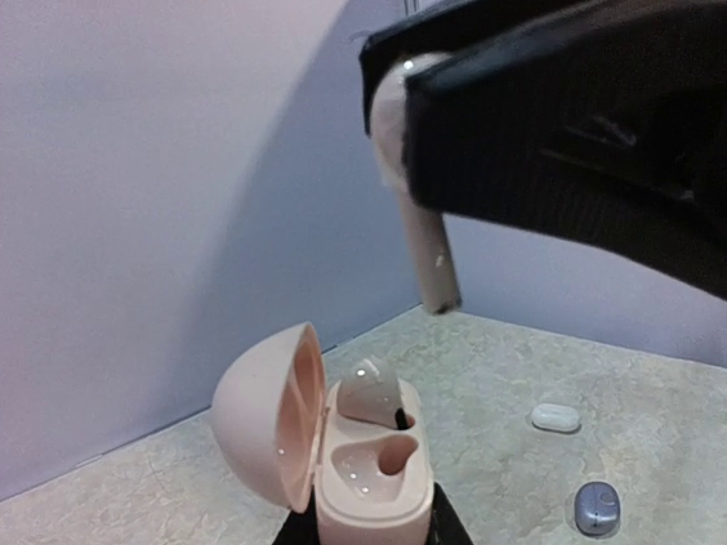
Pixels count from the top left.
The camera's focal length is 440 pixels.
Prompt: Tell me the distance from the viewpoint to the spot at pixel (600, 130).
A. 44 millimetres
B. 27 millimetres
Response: A

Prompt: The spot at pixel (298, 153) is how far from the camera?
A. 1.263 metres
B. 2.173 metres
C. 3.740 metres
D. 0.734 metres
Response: D

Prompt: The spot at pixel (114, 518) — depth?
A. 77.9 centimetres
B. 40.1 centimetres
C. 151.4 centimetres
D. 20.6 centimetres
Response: B

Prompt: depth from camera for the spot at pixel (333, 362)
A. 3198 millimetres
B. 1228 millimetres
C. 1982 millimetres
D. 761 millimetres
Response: D

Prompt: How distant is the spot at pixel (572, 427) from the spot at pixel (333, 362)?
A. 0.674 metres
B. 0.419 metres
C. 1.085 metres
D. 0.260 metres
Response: B

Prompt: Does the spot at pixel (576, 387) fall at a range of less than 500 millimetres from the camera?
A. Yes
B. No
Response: B

